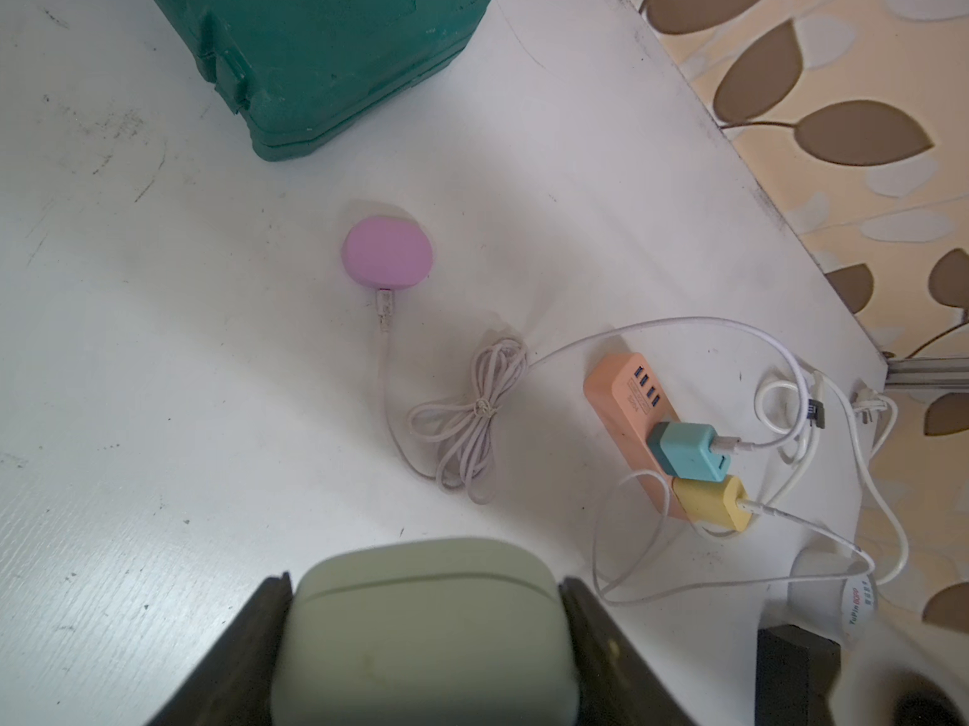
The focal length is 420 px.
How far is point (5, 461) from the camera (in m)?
0.205
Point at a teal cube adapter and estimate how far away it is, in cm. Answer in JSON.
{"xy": [677, 441], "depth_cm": 33.3}
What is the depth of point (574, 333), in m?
0.367
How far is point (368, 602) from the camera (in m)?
0.072
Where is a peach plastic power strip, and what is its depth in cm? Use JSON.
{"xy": [623, 392], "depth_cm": 34.8}
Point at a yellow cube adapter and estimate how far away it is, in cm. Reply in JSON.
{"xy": [707, 499], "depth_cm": 34.0}
